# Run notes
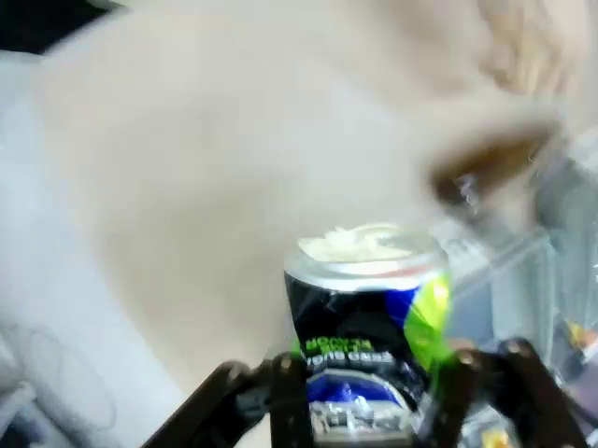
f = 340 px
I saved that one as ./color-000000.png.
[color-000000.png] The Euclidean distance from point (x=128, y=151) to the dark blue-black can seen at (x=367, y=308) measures 0.256m.
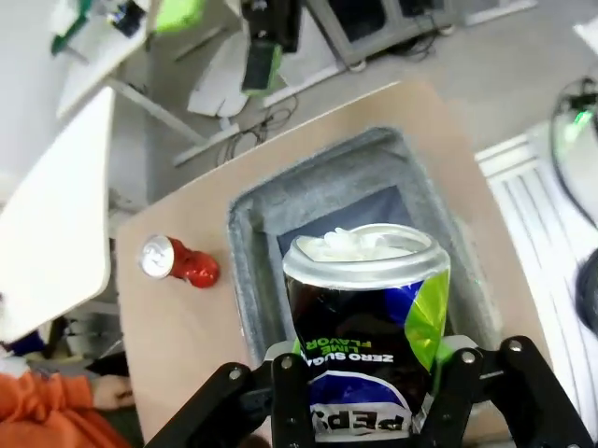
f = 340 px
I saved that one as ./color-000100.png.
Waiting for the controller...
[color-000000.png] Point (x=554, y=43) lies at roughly 0.314m from the camera.
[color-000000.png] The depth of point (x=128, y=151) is 0.265m.
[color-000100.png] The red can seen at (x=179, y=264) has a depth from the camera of 0.388m.
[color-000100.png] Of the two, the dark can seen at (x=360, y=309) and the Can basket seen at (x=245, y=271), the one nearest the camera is the dark can.
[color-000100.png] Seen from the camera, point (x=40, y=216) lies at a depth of 0.785m.
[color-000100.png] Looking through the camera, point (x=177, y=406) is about 0.426m away.
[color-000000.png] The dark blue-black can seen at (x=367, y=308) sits 0.096m from the camera.
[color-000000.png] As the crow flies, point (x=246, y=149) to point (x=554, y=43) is 0.435m.
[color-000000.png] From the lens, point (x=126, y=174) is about 0.270m away.
